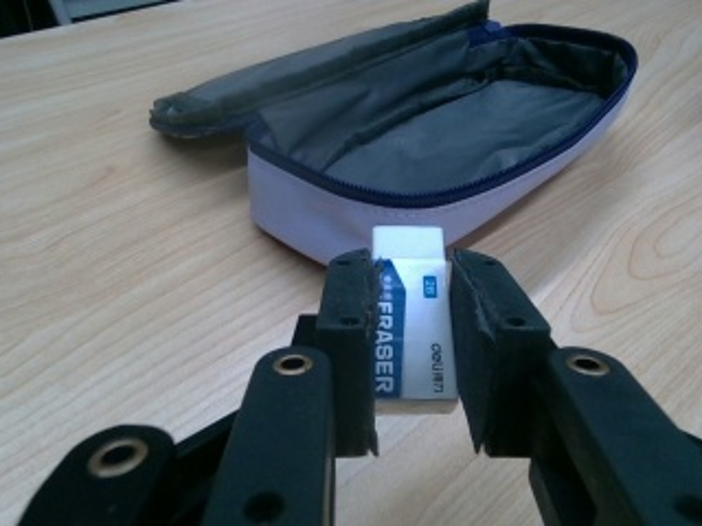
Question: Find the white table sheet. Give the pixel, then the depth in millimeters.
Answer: The camera can't see the white table sheet from here.

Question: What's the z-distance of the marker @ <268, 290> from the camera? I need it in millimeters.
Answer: The camera can't see the marker from here.

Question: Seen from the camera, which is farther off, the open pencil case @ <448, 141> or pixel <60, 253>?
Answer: The open pencil case @ <448, 141> sits farther back.

